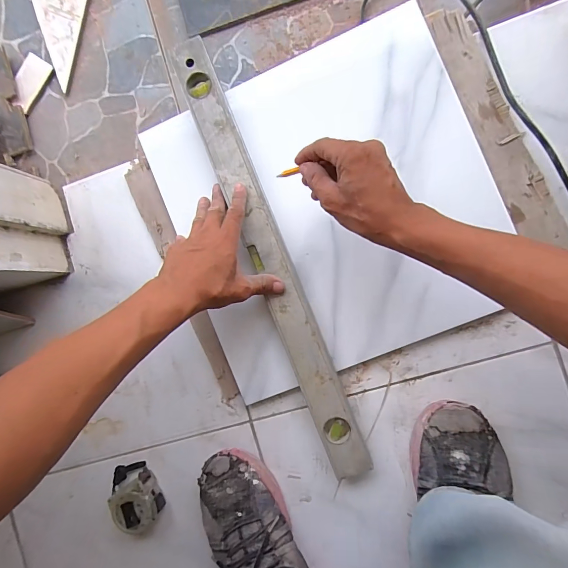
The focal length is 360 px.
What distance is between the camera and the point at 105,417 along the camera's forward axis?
526mm

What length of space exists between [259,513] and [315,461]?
0.305 feet

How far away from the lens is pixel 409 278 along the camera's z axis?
45.0cm

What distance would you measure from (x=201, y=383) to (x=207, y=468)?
10.9 centimetres

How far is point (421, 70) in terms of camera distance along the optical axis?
1.454ft

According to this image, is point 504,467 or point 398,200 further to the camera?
point 504,467

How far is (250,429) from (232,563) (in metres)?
0.151

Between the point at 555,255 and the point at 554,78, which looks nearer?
the point at 555,255

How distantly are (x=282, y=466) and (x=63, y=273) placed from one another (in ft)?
1.362

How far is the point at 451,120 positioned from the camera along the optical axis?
44.4 cm

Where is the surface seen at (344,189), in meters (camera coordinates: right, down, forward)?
(0.055, -0.086, 0.328)

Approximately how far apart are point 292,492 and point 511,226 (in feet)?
1.461

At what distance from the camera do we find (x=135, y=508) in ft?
1.562

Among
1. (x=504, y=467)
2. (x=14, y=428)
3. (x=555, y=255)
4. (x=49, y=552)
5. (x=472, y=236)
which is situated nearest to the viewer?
(x=14, y=428)

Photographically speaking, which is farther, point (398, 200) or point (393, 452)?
point (393, 452)

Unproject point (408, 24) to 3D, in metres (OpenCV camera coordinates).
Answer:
(0.153, -0.320, 0.444)

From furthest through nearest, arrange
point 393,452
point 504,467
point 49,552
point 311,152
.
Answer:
point 49,552 → point 393,452 → point 504,467 → point 311,152

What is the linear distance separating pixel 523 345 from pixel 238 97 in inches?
18.98

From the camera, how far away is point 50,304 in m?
0.528

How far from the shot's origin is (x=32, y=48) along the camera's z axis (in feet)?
2.011

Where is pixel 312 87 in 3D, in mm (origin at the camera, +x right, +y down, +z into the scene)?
(37, -256, 469)

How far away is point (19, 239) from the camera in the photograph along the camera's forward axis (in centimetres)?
45.4

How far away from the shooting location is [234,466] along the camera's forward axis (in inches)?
18.17
